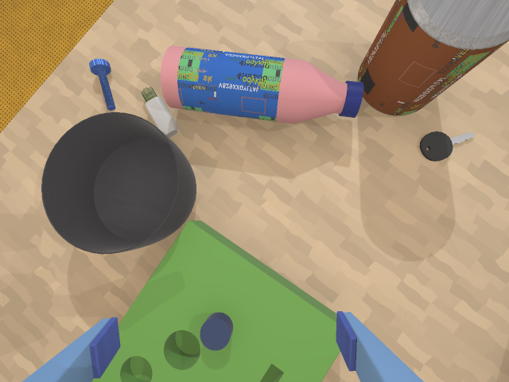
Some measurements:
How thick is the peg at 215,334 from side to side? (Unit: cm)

approx. 2 centimetres

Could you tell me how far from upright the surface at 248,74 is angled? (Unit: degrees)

approx. 85 deg

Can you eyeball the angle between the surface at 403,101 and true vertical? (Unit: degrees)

approx. 0 deg

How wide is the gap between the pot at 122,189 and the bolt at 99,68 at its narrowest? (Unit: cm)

approx. 4 centimetres

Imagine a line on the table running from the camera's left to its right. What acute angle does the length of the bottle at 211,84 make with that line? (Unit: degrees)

approx. 9 deg

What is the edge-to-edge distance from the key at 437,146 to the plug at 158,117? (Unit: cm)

approx. 24 centimetres

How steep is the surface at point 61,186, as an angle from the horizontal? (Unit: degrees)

approx. 89 deg

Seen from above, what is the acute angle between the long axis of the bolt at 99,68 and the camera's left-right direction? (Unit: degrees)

approx. 72 deg

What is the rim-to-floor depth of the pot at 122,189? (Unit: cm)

approx. 6 centimetres

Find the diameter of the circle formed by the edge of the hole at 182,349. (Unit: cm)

approx. 3 centimetres

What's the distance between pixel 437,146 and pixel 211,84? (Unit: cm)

approx. 21 centimetres

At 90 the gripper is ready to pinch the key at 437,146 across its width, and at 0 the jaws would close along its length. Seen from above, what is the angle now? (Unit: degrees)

approx. 36 deg

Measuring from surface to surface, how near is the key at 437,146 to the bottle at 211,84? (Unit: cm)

approx. 7 centimetres

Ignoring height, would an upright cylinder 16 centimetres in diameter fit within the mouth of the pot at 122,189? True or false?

false

